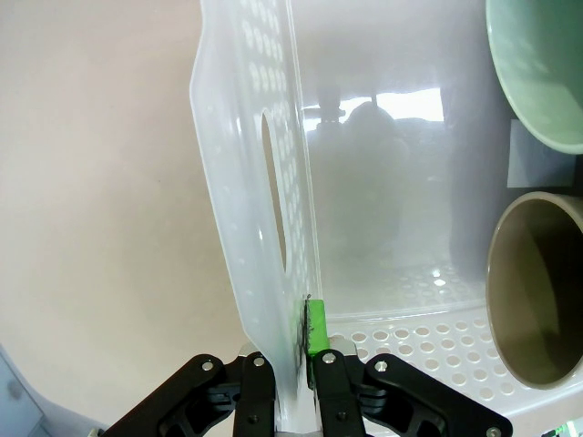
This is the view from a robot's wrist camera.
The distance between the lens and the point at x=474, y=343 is 0.170 metres.
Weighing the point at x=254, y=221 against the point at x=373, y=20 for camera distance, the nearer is the point at x=254, y=221.
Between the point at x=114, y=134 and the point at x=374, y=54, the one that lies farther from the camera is the point at x=114, y=134.
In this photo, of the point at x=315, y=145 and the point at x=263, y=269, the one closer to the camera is the point at x=263, y=269.
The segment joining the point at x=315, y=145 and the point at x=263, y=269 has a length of 0.092 metres.
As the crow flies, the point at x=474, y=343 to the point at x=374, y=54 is 0.172 metres.
